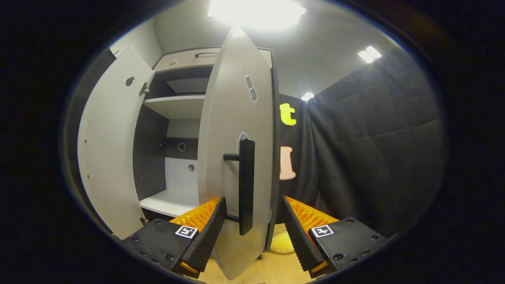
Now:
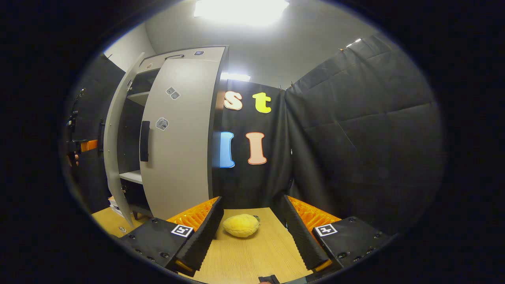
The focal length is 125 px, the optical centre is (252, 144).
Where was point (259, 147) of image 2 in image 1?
[288, 161]
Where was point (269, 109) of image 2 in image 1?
[294, 121]
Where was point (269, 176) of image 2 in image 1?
[297, 191]
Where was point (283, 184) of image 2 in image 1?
[311, 197]
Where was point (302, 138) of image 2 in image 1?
[330, 152]
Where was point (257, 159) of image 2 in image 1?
[287, 174]
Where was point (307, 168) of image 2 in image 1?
[337, 181]
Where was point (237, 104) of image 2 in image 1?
hidden
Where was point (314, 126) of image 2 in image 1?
[344, 140]
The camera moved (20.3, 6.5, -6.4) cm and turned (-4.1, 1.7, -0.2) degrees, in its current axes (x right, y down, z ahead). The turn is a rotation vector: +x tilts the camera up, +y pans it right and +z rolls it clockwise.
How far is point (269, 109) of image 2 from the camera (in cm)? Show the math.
Same point in image 1: (294, 121)
Lens distortion: too large to triangulate
Depth by eye ≈ 118.1 cm
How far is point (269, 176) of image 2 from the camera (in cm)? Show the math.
Same point in image 1: (297, 191)
Lens distortion: too large to triangulate
Depth by eye ≈ 103.5 cm
